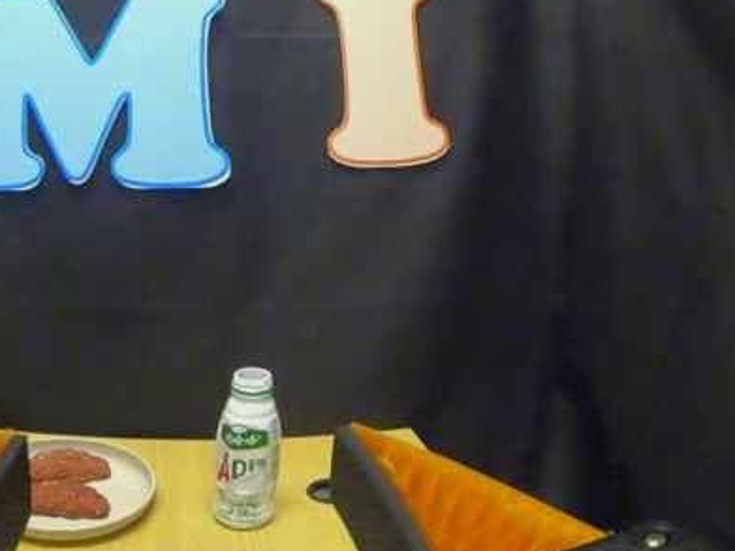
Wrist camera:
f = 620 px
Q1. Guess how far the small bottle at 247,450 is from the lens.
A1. 0.546 metres

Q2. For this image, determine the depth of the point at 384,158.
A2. 0.790 metres

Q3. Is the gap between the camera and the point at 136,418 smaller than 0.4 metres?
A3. No

